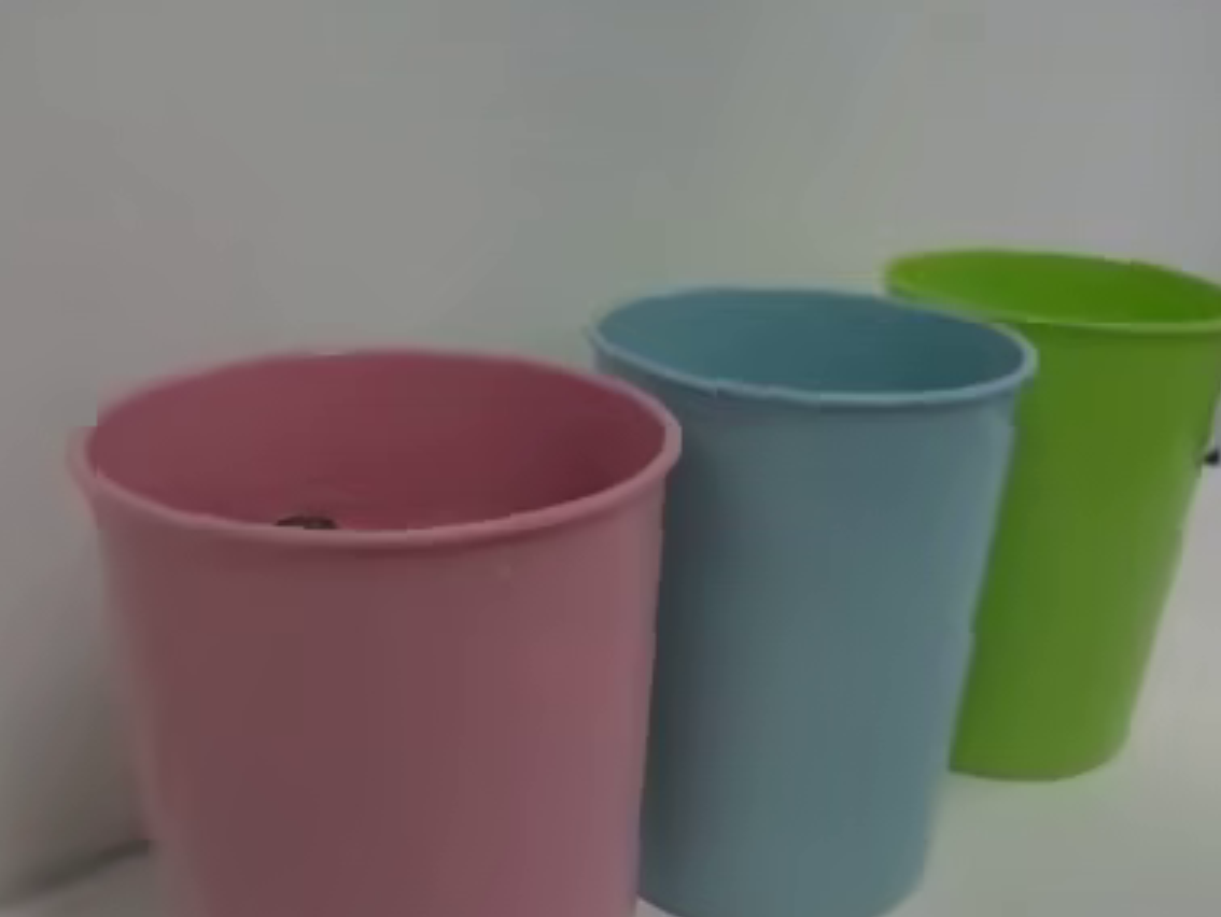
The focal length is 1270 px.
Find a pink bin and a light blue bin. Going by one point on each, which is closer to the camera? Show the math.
Pink bin: pixel (392, 783), depth ≈ 32.6 cm
Light blue bin: pixel (815, 621), depth ≈ 44.3 cm
Comparison: 32.6 < 44.3
Closer to the camera: pink bin
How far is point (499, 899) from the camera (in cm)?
35.6
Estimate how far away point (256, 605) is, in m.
0.30
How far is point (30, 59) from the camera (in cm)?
39.4
